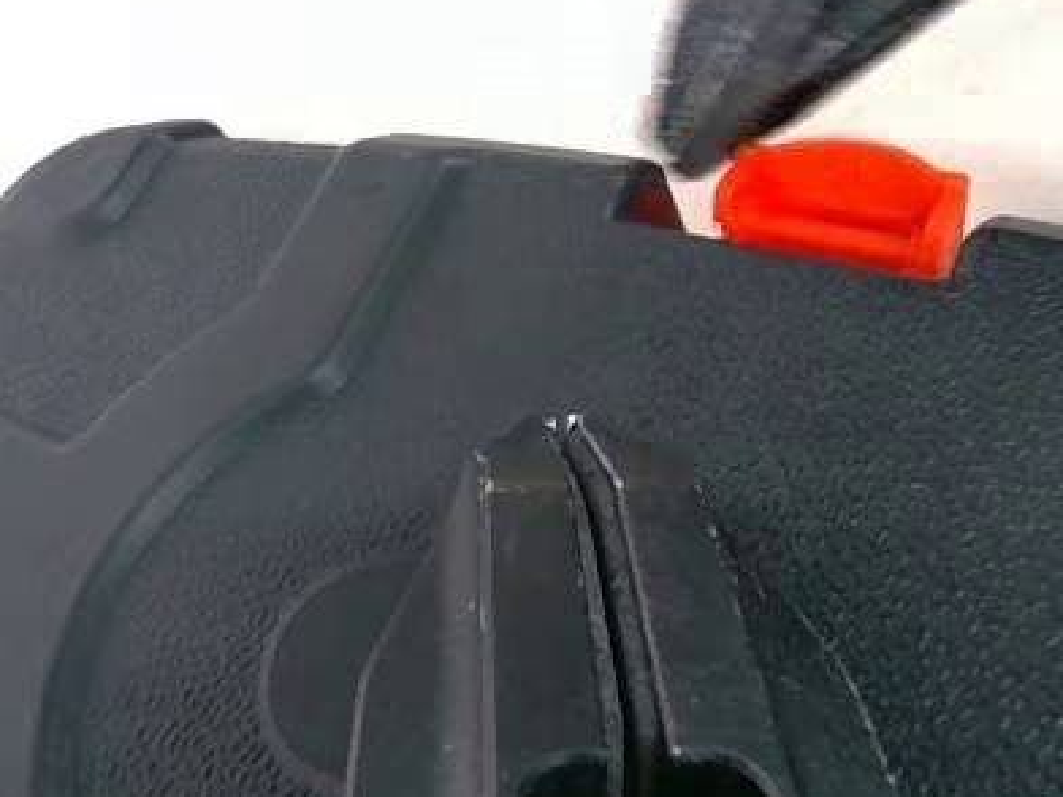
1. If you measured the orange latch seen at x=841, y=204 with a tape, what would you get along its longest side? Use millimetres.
26 mm.
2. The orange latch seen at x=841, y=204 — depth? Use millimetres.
116 mm.
